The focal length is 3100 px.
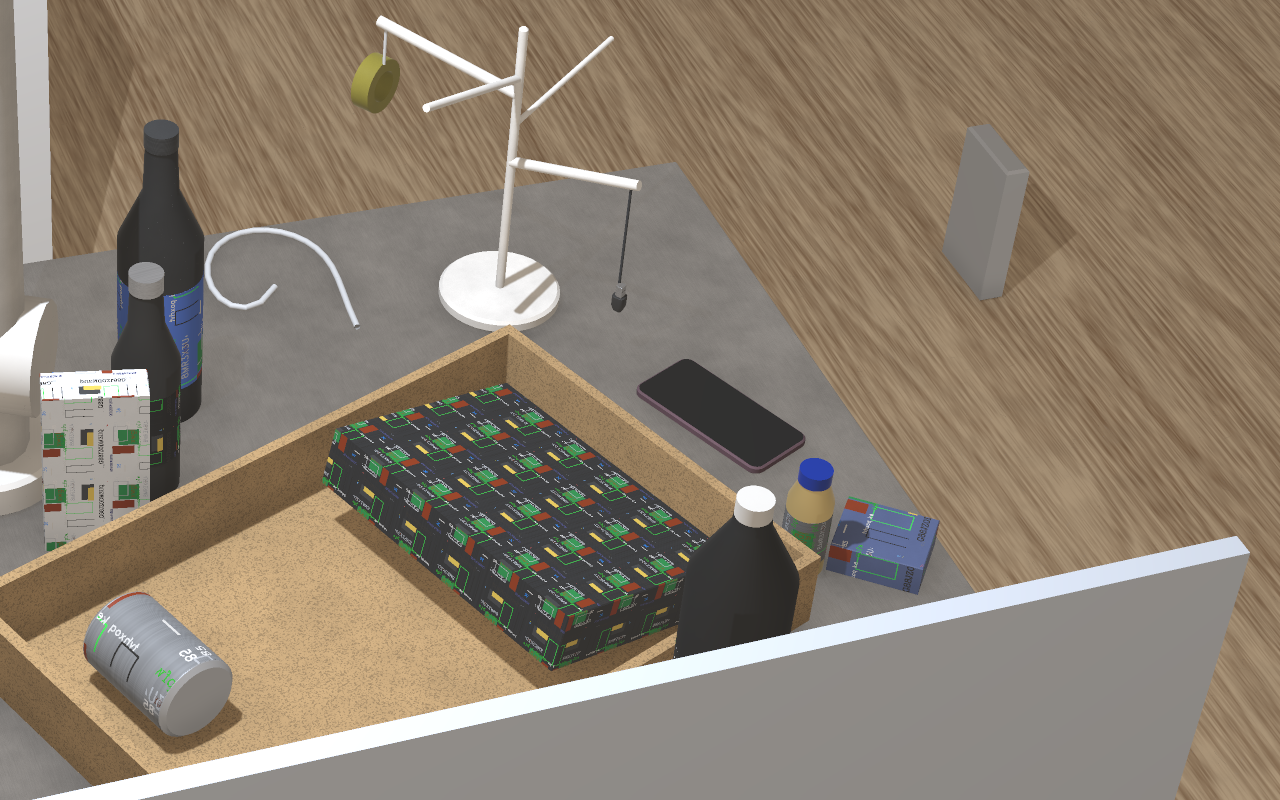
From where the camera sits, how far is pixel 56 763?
2.482m

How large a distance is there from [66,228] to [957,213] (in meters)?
1.279

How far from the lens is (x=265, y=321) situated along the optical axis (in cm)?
294.7

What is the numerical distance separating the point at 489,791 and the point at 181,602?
1.829 feet

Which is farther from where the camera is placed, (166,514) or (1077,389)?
(1077,389)

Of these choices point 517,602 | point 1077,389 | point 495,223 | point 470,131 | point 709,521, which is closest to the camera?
point 517,602

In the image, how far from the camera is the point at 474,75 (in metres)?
2.874

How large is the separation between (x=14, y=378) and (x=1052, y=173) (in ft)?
8.085

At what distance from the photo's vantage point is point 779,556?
2.365m

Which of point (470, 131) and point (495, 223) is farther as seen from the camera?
point (470, 131)

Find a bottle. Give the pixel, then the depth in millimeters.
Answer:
(811, 506), 2693 millimeters

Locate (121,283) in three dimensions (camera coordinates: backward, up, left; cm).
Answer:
(-273.2, 10.3, 45.7)

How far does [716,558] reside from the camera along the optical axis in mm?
2362

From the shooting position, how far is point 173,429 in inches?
106.29

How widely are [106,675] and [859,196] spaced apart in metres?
2.335

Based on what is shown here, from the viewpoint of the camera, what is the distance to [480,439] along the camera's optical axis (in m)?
2.724

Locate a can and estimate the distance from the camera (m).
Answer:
(157, 664), 2.480 m

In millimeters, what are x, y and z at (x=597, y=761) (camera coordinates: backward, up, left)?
(-2193, -256, 30)

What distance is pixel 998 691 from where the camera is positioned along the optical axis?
91.58 inches
